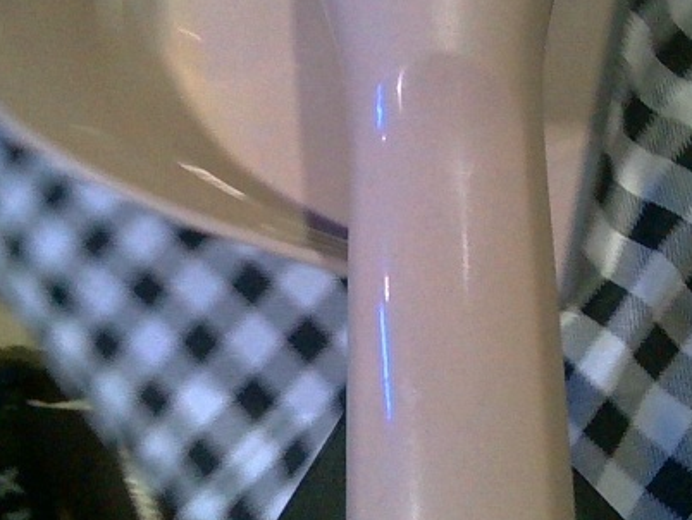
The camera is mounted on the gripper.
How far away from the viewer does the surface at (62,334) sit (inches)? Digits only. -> 7.2
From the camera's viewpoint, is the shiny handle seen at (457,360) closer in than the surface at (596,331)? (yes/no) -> yes
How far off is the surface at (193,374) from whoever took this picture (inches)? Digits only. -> 6.7
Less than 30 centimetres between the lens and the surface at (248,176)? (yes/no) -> yes
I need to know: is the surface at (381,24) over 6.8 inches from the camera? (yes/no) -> no
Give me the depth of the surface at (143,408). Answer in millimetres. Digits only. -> 173
